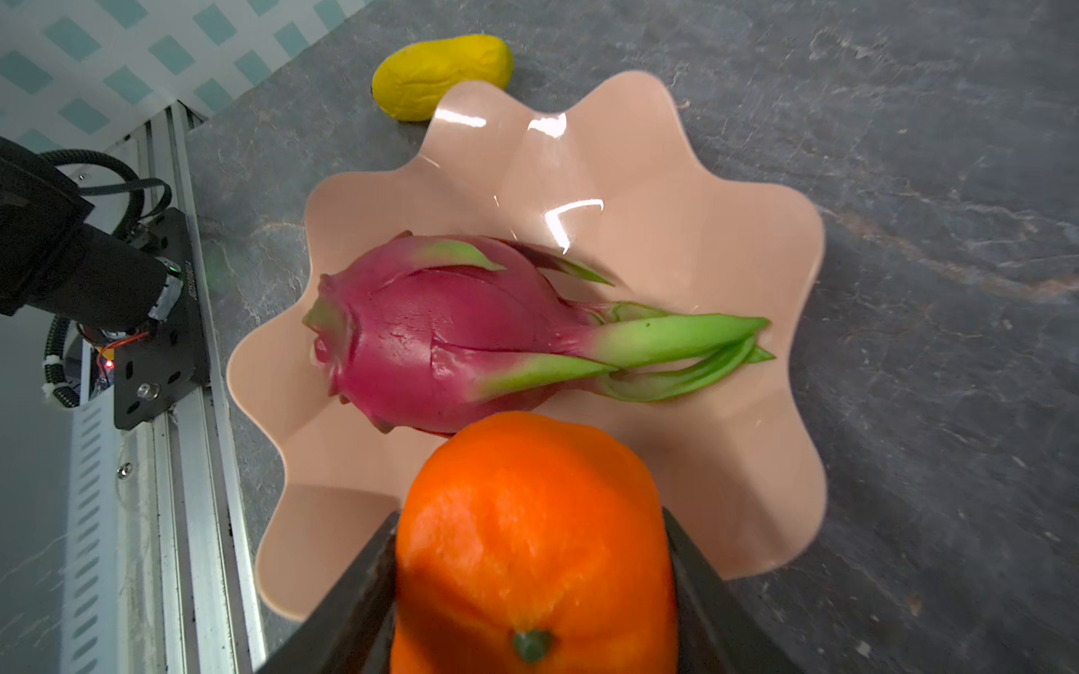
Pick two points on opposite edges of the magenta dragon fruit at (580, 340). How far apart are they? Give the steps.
Actual span ≈ 17.5 cm
Edges: (310, 328), (760, 349)
Apparent span = √((760 - 310)² + (349 - 328)²) = 450 px
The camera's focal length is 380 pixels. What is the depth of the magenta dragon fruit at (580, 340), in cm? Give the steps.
Distance from the camera = focal length · actual span / apparent span = 380 · 17.5 / 450 = 14.8 cm
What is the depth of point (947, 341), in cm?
16.9
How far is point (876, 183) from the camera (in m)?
0.20
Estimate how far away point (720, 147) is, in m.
0.24
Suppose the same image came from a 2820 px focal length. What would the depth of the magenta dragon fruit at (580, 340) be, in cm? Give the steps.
Distance from the camera = focal length · actual span / apparent span = 2820 · 17.5 / 450 = 109.7 cm
